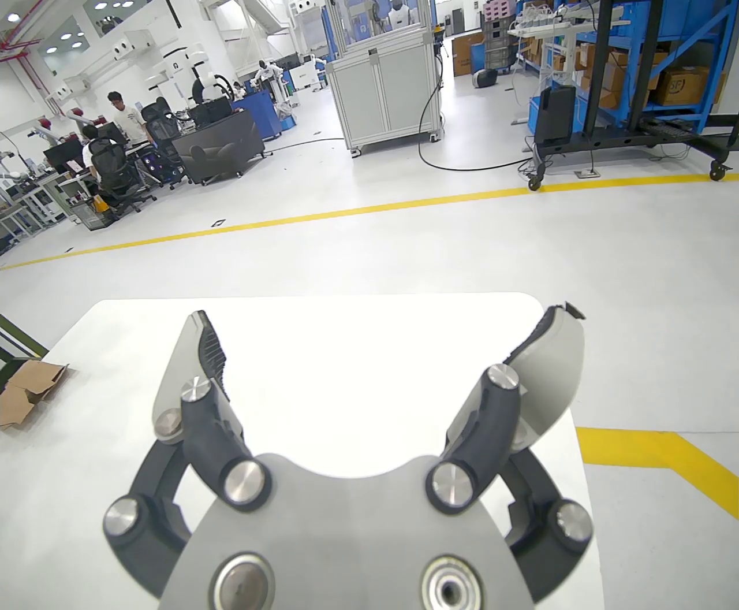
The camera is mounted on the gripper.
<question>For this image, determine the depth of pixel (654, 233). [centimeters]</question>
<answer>118.4 cm</answer>
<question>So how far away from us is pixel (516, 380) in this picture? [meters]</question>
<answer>0.075 m</answer>
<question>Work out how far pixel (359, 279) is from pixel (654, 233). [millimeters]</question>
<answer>1445 mm</answer>
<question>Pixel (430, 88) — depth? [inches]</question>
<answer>95.0 in</answer>
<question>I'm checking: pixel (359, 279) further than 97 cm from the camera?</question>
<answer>yes</answer>
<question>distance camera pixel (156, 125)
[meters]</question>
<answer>2.817 m</answer>
